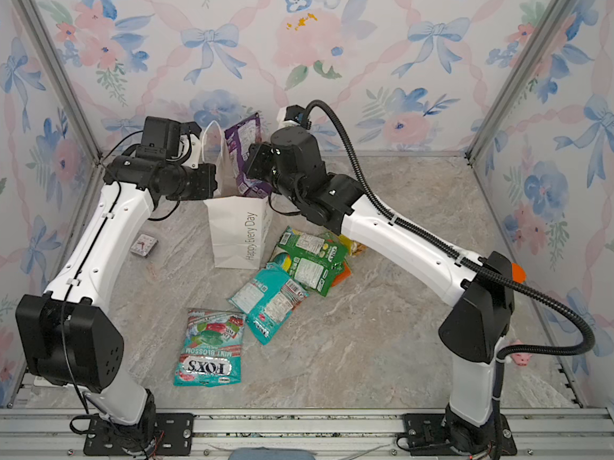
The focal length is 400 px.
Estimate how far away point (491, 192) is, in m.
1.19
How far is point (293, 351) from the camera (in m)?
0.86
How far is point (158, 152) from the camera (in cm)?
62.5
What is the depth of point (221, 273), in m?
0.98
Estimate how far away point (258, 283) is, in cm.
91.5
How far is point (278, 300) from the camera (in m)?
0.90
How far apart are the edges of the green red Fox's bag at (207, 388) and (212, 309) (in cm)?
15.6
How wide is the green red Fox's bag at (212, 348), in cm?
13.4
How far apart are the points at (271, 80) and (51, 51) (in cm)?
55.3
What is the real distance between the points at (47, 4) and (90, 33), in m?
0.10
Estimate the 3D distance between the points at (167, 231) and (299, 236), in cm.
35.1
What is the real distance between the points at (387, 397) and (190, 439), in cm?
39.7
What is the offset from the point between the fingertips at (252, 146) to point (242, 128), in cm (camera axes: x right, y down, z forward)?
-2.2, -4.3, 3.8
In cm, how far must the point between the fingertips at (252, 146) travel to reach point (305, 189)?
22.5
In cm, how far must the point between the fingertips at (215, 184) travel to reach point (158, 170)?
25.6
